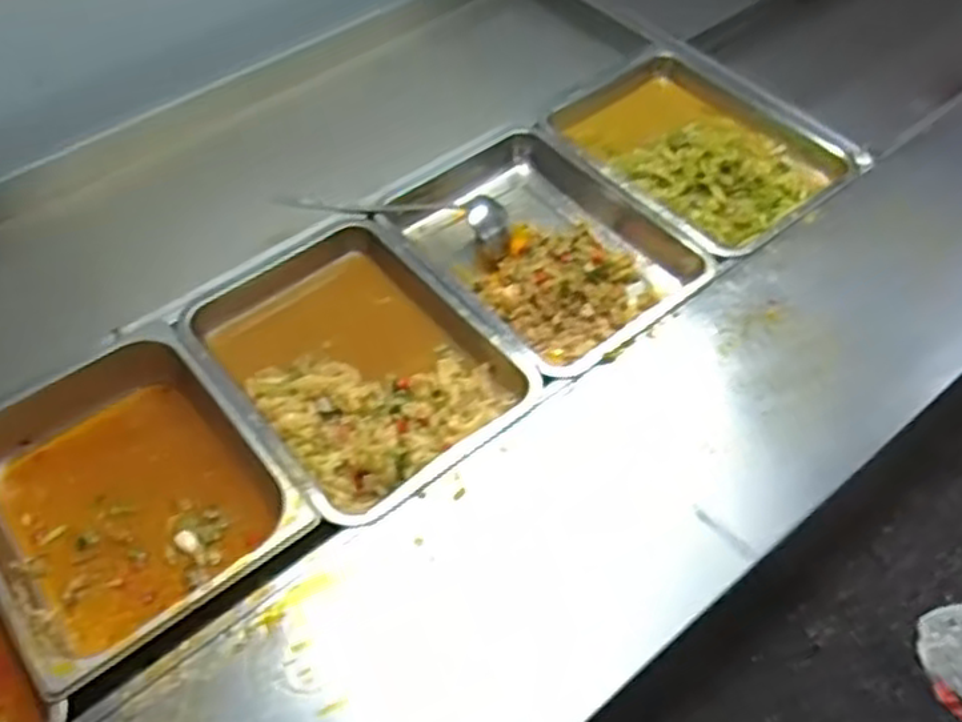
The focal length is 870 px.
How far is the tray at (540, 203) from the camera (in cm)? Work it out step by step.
Endpoints: (446, 153), (641, 333)
Real size ≈ 31.2 cm
Size in pixels = √((641 − 446)² + (333 − 153)²) = 265 px
Distance from the camera = focal length × real size / size in pixels = 870 × 31.2 / 265 = 102.4 cm
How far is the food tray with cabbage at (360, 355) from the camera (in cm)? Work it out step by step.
Endpoints: (279, 256), (450, 468)
Real size ≈ 29.4 cm
Size in pixels = √((450 − 279)² + (468 − 256)²) = 272 px
Distance from the camera = focal length × real size / size in pixels = 870 × 29.4 / 272 = 94.0 cm
